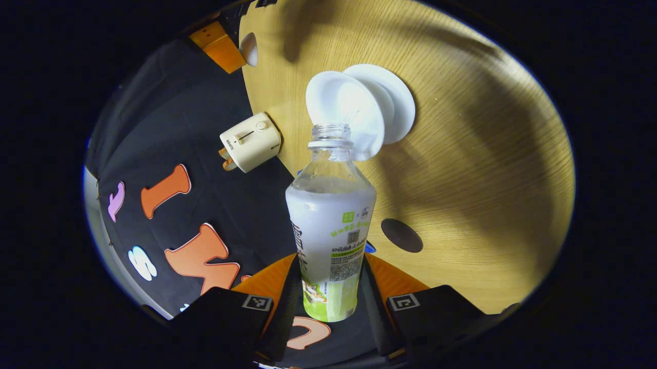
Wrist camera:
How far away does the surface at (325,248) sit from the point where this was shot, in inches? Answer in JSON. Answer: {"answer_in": 3.4}
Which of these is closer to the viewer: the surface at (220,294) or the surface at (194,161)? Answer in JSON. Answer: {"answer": "surface at (220,294)"}
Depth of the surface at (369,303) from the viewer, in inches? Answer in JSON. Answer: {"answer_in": 3.1}
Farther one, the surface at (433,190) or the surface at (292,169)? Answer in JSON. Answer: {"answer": "surface at (292,169)"}
